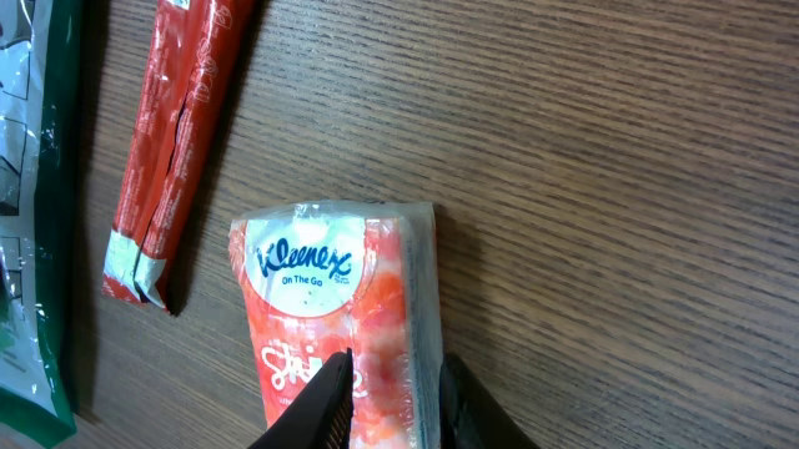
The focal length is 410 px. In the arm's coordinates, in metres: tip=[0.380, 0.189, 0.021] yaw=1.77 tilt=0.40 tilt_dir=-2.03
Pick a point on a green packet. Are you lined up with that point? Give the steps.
Green packet: pixel (40, 23)
Where the gripper would land: (398, 366)
Error right in the picture ≈ -0.135 m
Error up in the picture ≈ 0.094 m
Picture right, in the arm's axes = (cos(yaw), sin(yaw)) = (cos(1.77), sin(1.77)) = (-0.198, 0.980)
Picture up, in the arm's axes = (-sin(yaw), cos(yaw)) = (-0.980, -0.198)
Move = error right · picture right + error up · picture up = -0.135 · (-0.198, 0.980) + 0.094 · (-0.980, -0.198) = (-0.065, -0.151) m
Goal = tip + move = (0.380, 0.189) + (-0.065, -0.151) = (0.315, 0.038) m
Length of the move = √((-0.065)² + (-0.151)²) = 0.164 m
Lined up (within 0.02 m)? 0.164 ≥ 0.02, so no
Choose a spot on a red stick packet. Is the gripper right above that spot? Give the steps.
Red stick packet: pixel (197, 30)
Where the gripper would land: (398, 366)
Error right in the picture ≈ -0.070 m
Error up in the picture ≈ 0.087 m
Picture right, in the arm's axes = (cos(yaw), sin(yaw)) = (cos(1.77), sin(1.77)) = (-0.198, 0.980)
Picture up, in the arm's axes = (-sin(yaw), cos(yaw)) = (-0.980, -0.198)
Move = error right · picture right + error up · picture up = -0.070 · (-0.198, 0.980) + 0.087 · (-0.980, -0.198) = (-0.071, -0.086) m
Goal = tip + move = (0.380, 0.189) + (-0.071, -0.086) = (0.309, 0.103) m
Length of the move = √((-0.071)² + (-0.086)²) = 0.112 m
Lined up (within 0.02 m)? 0.112 ≥ 0.02, so no
